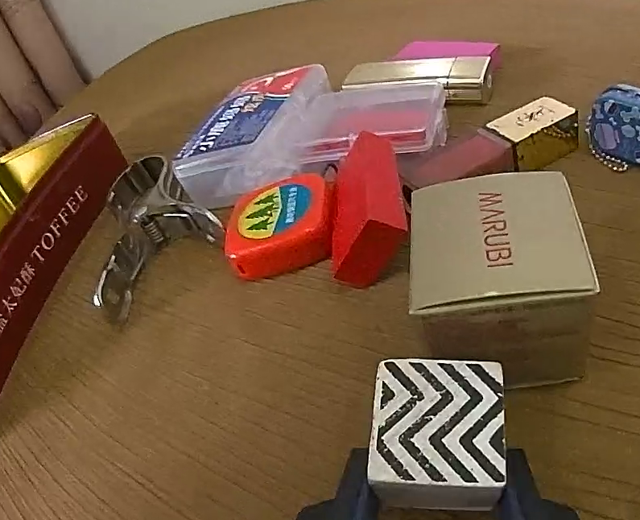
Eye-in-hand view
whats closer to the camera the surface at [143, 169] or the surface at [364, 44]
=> That would be the surface at [143, 169].
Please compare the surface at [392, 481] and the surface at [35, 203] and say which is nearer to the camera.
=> That would be the surface at [392, 481].
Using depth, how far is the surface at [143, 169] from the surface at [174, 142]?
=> Around 9 cm, point to point.
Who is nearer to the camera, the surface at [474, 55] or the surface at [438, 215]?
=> The surface at [438, 215] is closer to the camera.
